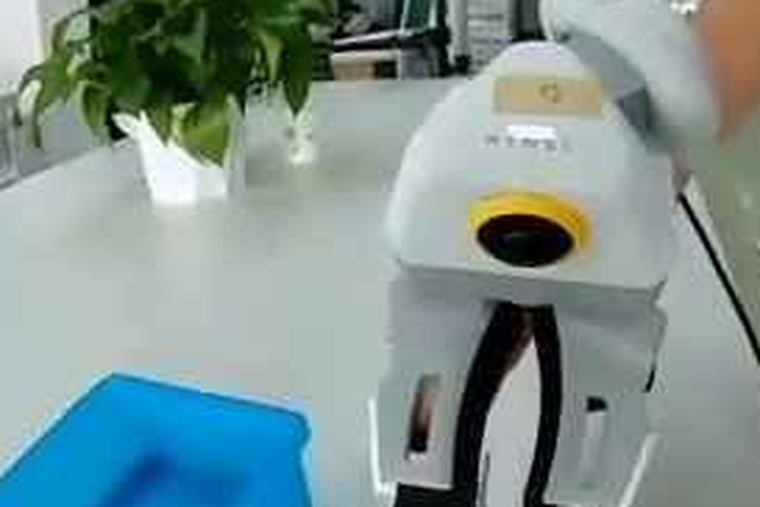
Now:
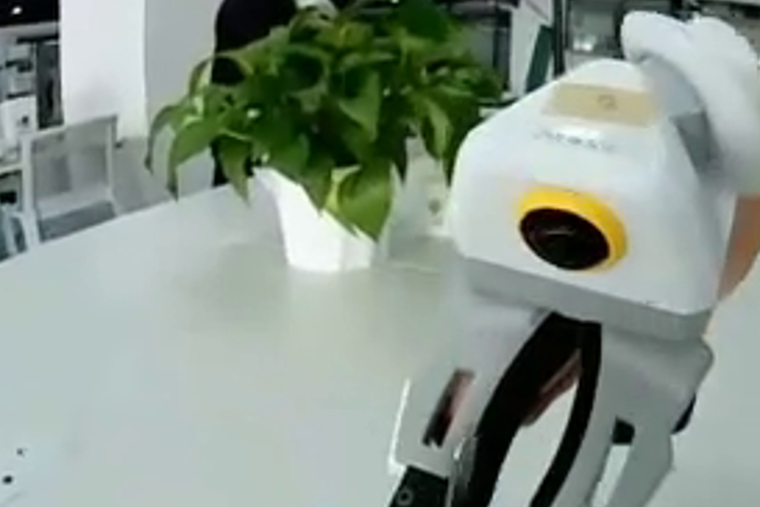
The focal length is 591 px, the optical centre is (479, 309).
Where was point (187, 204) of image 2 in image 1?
[77, 165]
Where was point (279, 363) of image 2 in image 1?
[129, 283]
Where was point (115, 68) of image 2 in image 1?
[12, 47]
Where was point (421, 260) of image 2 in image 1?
[277, 184]
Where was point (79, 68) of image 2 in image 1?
out of view
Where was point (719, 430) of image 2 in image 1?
hidden
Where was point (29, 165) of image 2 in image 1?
out of view
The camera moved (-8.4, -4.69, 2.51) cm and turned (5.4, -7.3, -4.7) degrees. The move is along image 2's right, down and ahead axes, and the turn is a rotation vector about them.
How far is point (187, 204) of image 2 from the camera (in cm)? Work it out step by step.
Same point in image 1: (77, 165)
Lens distortion: too large to triangulate
Estimated depth ≈ 104.5 cm
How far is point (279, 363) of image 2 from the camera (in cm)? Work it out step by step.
Same point in image 1: (129, 283)
Lens distortion: too large to triangulate
Estimated depth ≈ 47.7 cm
